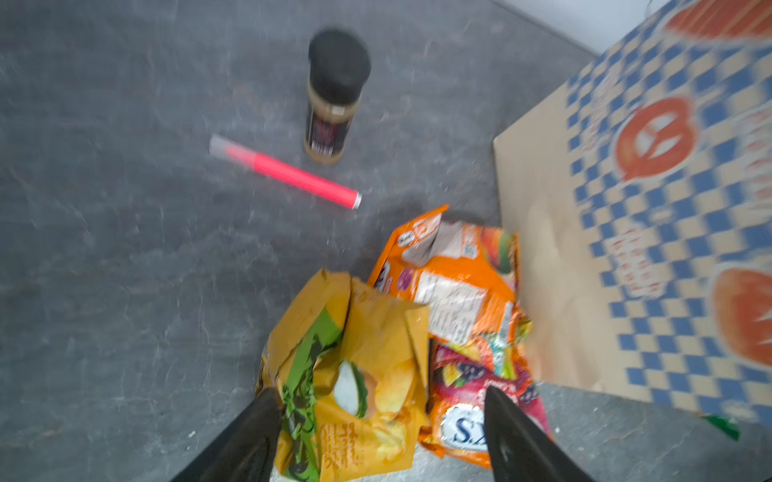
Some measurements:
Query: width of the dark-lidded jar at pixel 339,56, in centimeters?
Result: approximately 3.7 cm
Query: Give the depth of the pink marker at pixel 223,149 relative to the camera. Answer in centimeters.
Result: approximately 22.7 cm
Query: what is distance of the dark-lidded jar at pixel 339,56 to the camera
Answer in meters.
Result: approximately 0.174 m
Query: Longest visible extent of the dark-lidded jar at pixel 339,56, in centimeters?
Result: approximately 10.5 cm
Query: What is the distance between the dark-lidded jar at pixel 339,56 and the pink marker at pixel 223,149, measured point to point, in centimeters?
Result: approximately 12.5 cm
